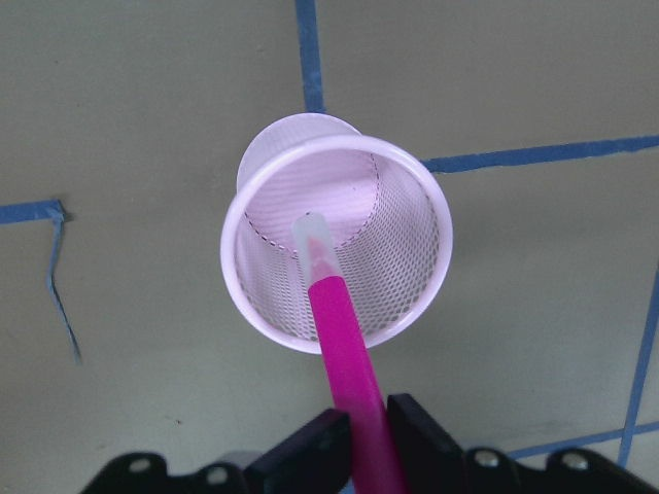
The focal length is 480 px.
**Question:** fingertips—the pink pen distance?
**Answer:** 1.7 cm.

